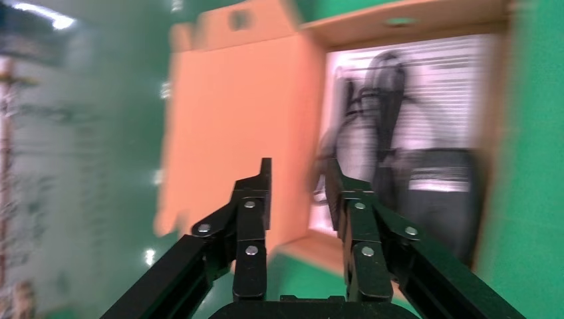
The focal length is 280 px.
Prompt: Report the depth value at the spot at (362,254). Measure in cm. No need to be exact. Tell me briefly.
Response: 9 centimeters, roughly.

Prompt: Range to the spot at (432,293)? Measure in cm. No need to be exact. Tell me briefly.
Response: About 9 centimeters from the camera.

